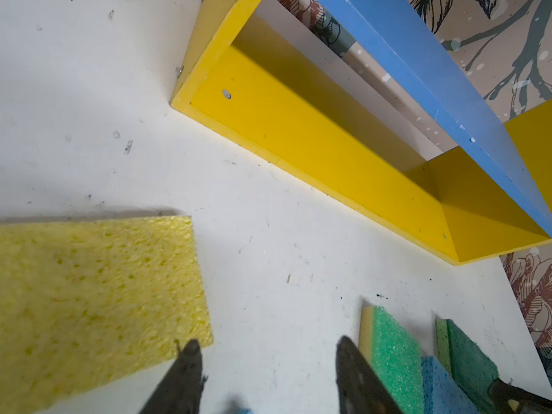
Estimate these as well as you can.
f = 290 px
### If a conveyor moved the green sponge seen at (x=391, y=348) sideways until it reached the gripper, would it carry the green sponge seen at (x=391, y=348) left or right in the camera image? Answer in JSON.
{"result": "left"}

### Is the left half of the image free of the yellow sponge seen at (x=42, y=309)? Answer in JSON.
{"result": "no"}

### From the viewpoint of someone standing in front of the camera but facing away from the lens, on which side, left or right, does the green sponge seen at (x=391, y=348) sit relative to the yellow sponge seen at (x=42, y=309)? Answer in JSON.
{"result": "right"}

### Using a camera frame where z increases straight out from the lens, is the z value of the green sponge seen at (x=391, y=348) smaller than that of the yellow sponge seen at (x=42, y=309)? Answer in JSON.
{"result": "no"}

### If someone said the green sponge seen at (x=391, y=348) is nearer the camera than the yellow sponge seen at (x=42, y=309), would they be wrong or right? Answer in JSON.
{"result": "wrong"}

